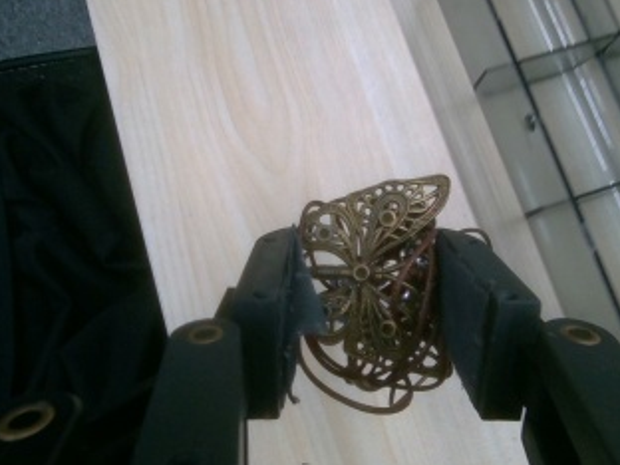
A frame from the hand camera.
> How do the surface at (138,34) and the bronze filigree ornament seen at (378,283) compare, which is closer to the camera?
bronze filigree ornament seen at (378,283)
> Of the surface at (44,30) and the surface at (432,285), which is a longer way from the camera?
surface at (44,30)
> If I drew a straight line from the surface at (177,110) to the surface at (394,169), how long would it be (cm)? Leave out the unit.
9.9
